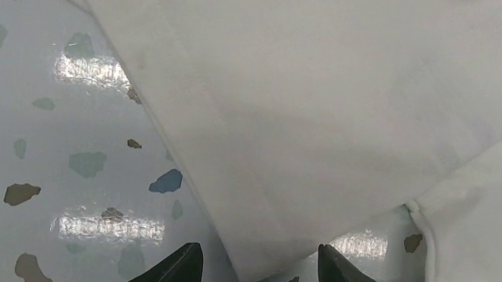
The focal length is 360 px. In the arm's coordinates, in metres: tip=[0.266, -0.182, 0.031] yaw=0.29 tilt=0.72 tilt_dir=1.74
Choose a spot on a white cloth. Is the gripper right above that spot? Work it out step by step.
White cloth: at (312, 99)
Spot straight below the gripper: (255, 241)
Error right in the image: about 0.025 m
Error up in the image: about 0.066 m
Image right, in the arm's axes = (cos(yaw), sin(yaw)) = (cos(0.29), sin(0.29)) = (0.958, 0.286)
Image up, in the arm's axes = (-sin(yaw), cos(yaw)) = (-0.286, 0.958)
Move = error right * image right + error up * image up = 0.025 * (0.958, 0.286) + 0.066 * (-0.286, 0.958) = (0.005, 0.070) m
New position = tip + move = (0.266, -0.182) + (0.005, 0.070) = (0.271, -0.112) m
Distance to move = sqrt(0.005^2 + 0.070^2) = 0.070 m
Lined up (within 0.02 m)? 0.070 >= 0.02, so no
